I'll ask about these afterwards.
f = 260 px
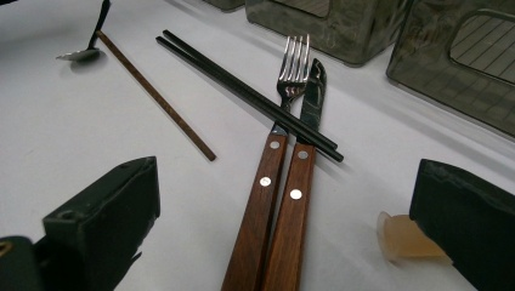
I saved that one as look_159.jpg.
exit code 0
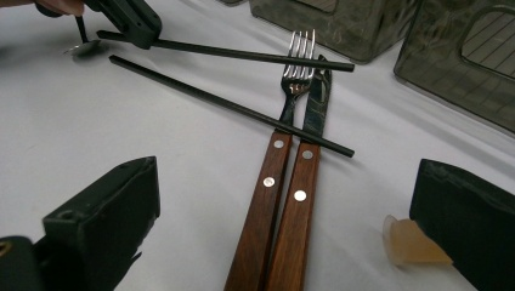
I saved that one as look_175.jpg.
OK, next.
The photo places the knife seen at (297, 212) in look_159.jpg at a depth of 129 millimetres.
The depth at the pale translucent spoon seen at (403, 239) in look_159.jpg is 114 millimetres.
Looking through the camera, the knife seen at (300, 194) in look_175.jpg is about 134 millimetres away.
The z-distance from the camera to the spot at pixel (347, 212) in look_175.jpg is 136 millimetres.
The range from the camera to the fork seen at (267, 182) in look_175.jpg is 140 millimetres.
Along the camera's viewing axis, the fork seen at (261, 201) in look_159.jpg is 136 millimetres out.
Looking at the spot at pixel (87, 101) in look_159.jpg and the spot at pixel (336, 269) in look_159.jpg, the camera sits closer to the spot at pixel (336, 269) in look_159.jpg.
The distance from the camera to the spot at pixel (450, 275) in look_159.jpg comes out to 115 millimetres.
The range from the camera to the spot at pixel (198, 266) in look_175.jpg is 126 millimetres.
